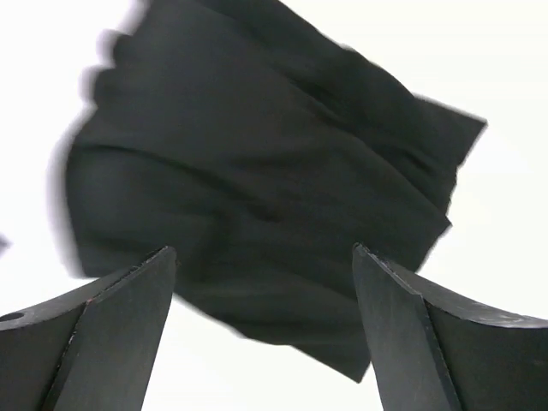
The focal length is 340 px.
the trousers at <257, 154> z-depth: 28cm
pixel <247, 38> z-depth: 28cm
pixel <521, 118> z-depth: 29cm
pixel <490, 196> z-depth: 29cm
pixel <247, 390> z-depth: 33cm
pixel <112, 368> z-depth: 9cm
